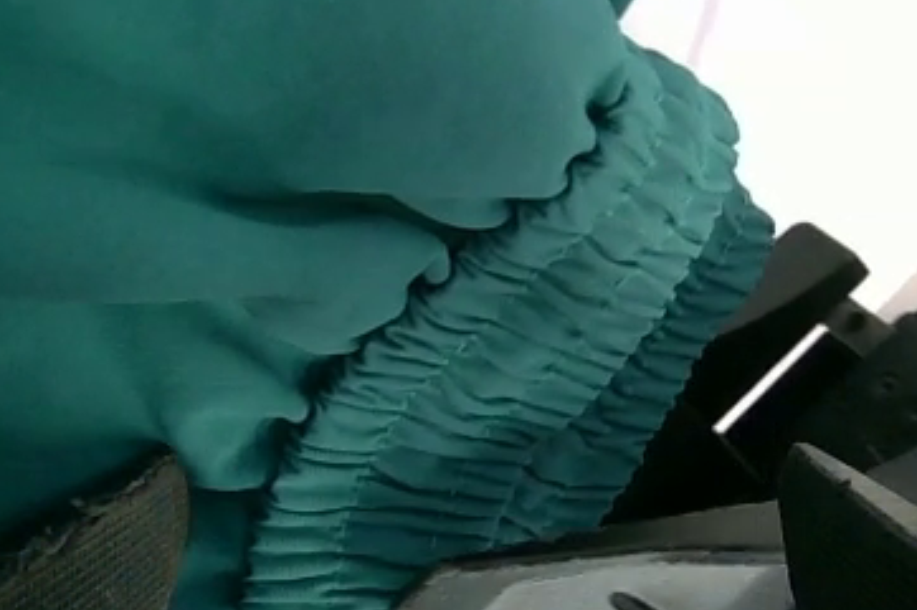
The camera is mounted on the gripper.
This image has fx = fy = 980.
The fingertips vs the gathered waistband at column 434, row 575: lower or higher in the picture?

Higher.

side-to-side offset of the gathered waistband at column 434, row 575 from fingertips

Left 0.6 cm.

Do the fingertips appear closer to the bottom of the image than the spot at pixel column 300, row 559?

No.

